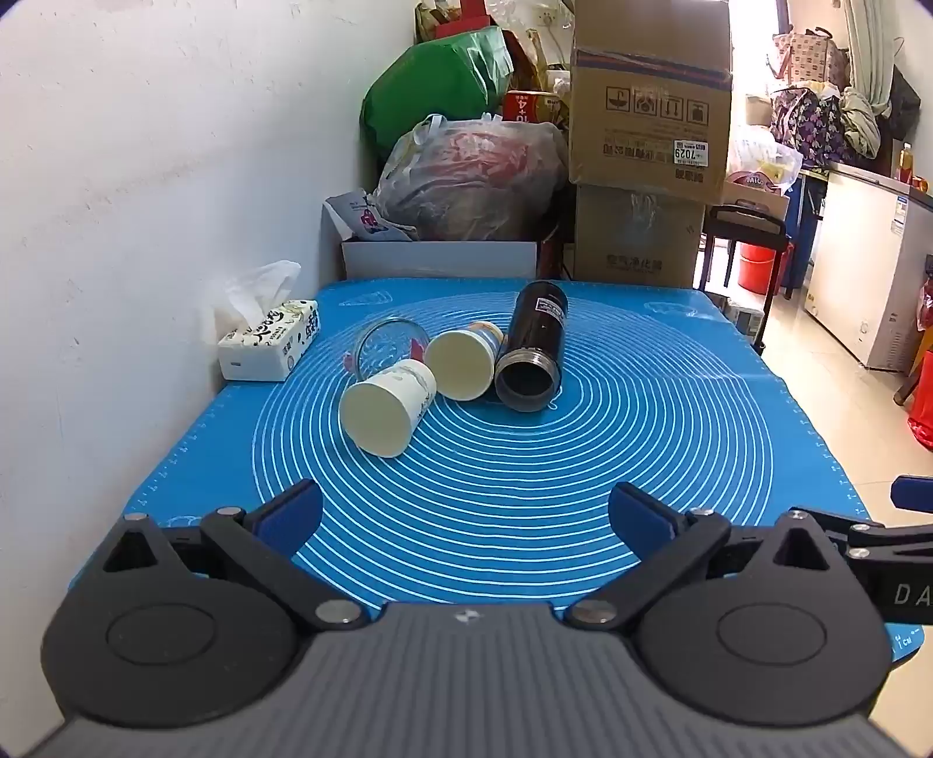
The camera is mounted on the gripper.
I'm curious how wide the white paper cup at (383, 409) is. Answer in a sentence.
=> The white paper cup at (383, 409) has a width of 6.1 centimeters.
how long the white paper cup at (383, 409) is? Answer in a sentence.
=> The true length of the white paper cup at (383, 409), not its pixel size, is 9.0 centimeters.
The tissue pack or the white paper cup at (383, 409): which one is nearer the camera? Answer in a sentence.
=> Between the tissue pack and the white paper cup at (383, 409), the lens is nearest to the white paper cup.
